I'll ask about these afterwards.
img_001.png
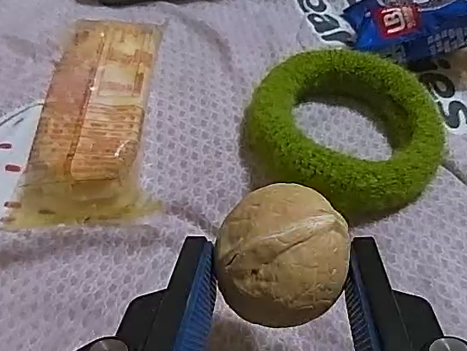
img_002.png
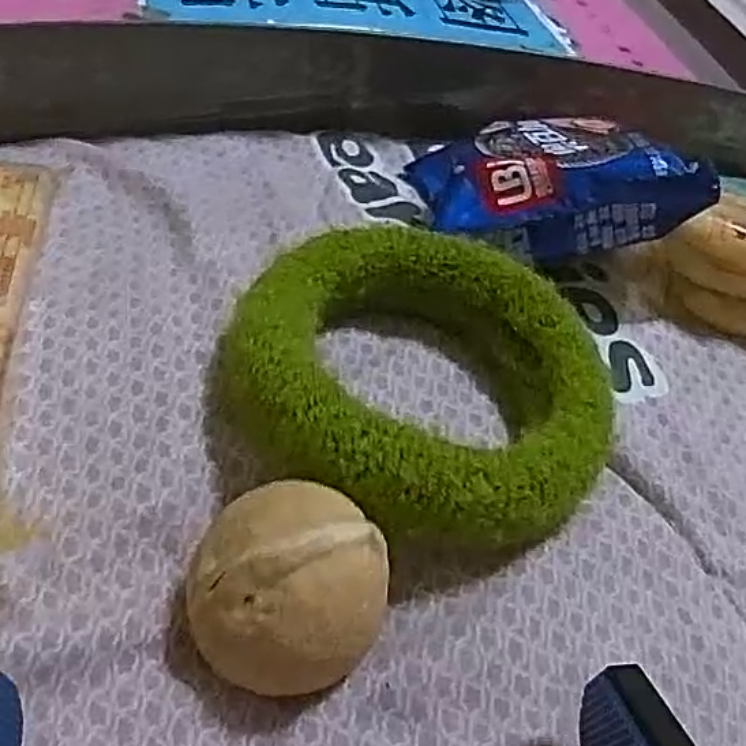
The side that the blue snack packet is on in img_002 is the right.
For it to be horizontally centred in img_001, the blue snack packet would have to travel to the left.
